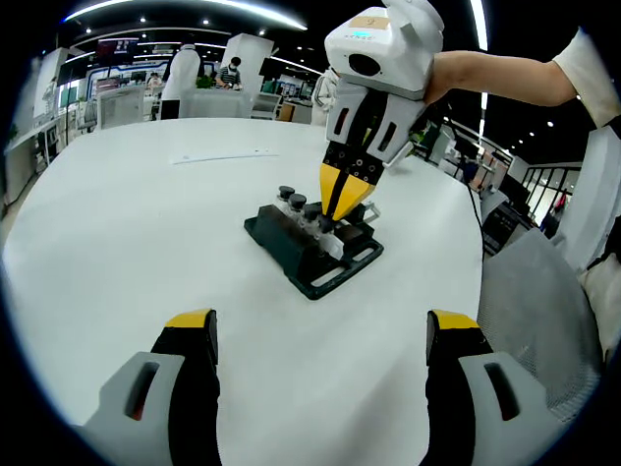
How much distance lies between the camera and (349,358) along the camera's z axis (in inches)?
5.97

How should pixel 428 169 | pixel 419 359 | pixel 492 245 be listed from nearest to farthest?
pixel 419 359 < pixel 428 169 < pixel 492 245

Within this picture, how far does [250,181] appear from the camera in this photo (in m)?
0.37

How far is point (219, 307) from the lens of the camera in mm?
162

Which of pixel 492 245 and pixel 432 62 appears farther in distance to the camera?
pixel 492 245

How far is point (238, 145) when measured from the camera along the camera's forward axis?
0.54 m

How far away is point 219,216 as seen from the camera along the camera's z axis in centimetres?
26.3

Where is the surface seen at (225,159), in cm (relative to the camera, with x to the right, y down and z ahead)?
(-20.0, -16.8, 43.4)

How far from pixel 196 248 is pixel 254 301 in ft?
0.30

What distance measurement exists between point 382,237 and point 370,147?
203 mm

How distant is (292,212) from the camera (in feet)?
0.72

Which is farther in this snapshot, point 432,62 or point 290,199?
point 290,199

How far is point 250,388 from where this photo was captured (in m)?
0.11

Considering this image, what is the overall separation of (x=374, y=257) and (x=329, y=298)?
10.2cm

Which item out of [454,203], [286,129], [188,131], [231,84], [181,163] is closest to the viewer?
[181,163]

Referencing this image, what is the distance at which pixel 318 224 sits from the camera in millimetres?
206

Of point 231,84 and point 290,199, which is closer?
point 290,199

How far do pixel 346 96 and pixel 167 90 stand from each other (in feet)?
7.14

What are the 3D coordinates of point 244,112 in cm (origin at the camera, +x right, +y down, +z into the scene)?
(-45.3, -80.0, 117.5)

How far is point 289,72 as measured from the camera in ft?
15.62

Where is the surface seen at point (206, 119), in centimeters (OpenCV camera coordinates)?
(-51.6, -54.9, 81.7)

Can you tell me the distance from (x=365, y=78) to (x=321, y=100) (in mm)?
1450

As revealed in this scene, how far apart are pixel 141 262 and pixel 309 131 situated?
3.506ft
